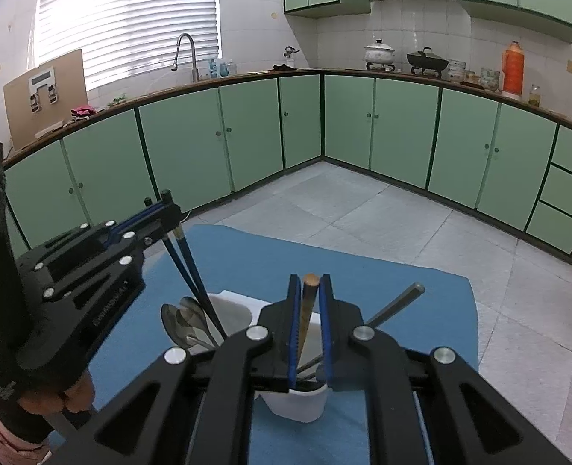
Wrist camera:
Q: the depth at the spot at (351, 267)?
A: That's 0.44 m.
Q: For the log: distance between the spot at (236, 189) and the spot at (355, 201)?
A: Around 0.77 m, point to point.
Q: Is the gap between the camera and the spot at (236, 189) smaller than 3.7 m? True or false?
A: true
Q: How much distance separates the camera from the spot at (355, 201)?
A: About 1.60 m from the camera.
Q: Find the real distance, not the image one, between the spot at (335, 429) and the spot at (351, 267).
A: Approximately 0.27 m.
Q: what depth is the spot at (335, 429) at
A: Roughly 0.23 m from the viewpoint.
